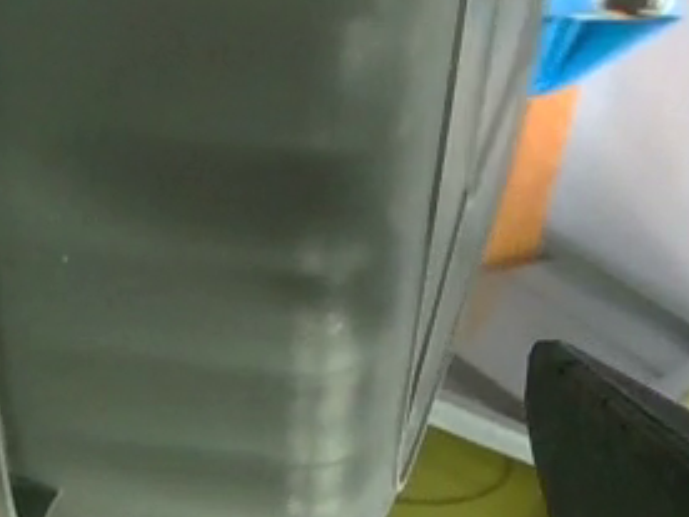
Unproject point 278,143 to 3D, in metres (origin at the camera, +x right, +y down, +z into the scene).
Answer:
(-0.008, -0.013, 0.111)

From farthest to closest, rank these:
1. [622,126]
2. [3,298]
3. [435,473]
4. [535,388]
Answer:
[622,126], [435,473], [535,388], [3,298]

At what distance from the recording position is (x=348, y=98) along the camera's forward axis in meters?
0.108

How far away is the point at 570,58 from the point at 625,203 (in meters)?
0.224

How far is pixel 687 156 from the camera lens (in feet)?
2.314

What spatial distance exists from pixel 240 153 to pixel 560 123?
2.063ft

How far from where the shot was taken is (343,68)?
10.6cm

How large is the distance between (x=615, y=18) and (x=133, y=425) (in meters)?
0.458

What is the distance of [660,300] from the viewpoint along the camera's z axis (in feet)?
2.651

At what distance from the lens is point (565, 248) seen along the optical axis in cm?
83.8

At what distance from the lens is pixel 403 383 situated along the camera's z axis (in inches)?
5.61

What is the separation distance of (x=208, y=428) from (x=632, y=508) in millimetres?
56

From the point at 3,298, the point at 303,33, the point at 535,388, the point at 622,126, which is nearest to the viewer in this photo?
the point at 303,33

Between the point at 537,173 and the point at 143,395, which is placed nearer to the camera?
the point at 143,395

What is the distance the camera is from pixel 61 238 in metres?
0.120

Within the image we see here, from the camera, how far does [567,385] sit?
0.136m

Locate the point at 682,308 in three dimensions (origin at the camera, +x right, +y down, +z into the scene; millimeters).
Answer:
(264, 39, 799)

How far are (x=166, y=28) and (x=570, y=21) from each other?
0.477 m

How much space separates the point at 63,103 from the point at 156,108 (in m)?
0.011

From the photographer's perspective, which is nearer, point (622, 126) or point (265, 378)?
point (265, 378)

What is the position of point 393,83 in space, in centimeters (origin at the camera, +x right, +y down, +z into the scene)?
(0.5, -1.9, 10.9)

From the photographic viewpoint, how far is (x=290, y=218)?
0.117 meters
